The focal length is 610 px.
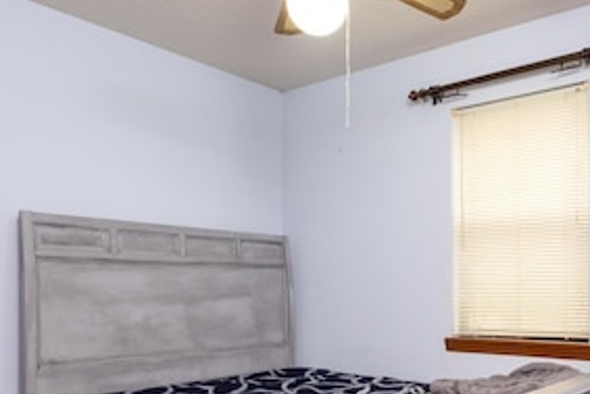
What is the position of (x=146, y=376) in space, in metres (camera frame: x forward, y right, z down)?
(3.25, -0.76, 0.96)

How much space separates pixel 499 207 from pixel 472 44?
0.95m

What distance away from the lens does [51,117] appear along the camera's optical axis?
3.42 m

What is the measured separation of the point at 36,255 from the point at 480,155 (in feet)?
7.56

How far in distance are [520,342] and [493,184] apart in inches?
34.4

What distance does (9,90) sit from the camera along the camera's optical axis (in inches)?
130

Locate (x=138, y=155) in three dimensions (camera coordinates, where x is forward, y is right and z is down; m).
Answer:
(3.72, -0.86, -0.21)

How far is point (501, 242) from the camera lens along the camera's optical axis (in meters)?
3.14

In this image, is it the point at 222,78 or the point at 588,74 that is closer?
the point at 588,74

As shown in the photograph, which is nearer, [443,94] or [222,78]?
[443,94]

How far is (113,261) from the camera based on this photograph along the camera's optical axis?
3.32m

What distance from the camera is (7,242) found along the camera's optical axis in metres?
3.18

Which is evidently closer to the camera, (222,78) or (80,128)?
(80,128)

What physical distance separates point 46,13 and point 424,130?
205cm

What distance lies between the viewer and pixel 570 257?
286cm

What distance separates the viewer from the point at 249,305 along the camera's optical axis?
381 centimetres

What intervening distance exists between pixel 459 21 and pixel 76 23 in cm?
202

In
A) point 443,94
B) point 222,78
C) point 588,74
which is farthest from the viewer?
point 222,78

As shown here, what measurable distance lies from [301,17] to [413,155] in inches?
71.2

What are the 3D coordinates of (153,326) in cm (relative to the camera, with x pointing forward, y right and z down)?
(336, -74, 71)

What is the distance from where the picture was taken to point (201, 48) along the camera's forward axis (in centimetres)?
385

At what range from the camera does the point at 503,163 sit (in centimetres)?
320

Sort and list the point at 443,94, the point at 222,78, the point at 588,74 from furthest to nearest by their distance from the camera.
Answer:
1. the point at 222,78
2. the point at 443,94
3. the point at 588,74
